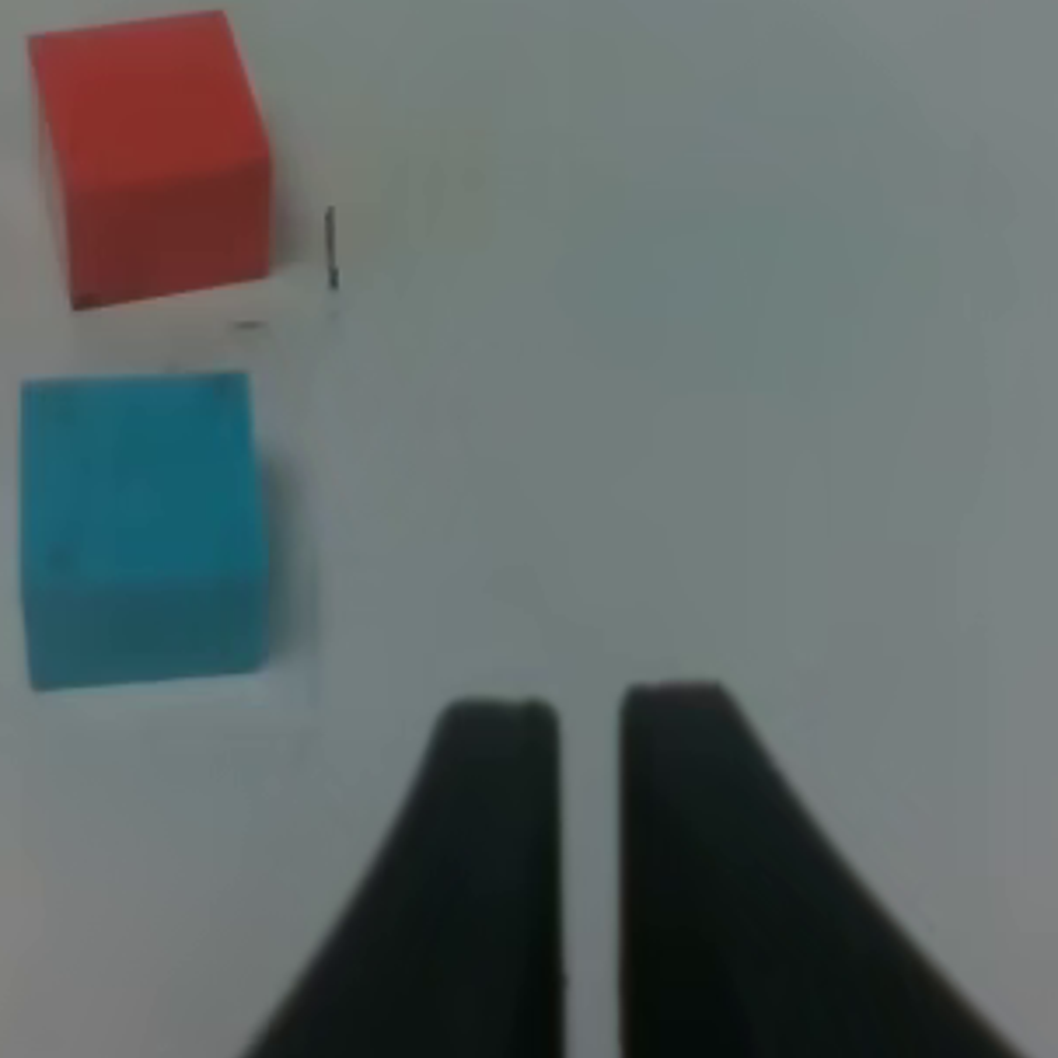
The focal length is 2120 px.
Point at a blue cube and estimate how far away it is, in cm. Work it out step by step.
Pixel: (137, 480)
Opposite edges: (135, 377), (150, 680)
Size in pixels = sqrt((150 - 135)^2 + (680 - 377)^2) = 303 px
Real size ≈ 5.3 cm
Distance from the camera = focal length * real size / size in pixels = 2120 * 5.3 / 303 = 37.1 cm
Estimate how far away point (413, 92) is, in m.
0.475
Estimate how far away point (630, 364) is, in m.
0.436
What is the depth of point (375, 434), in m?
0.418
